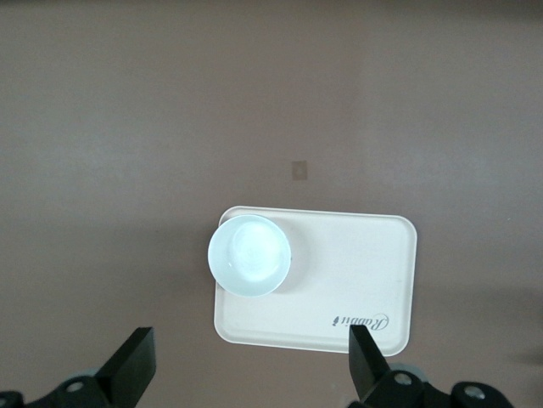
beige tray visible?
Yes.

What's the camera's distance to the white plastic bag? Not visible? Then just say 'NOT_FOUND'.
NOT_FOUND

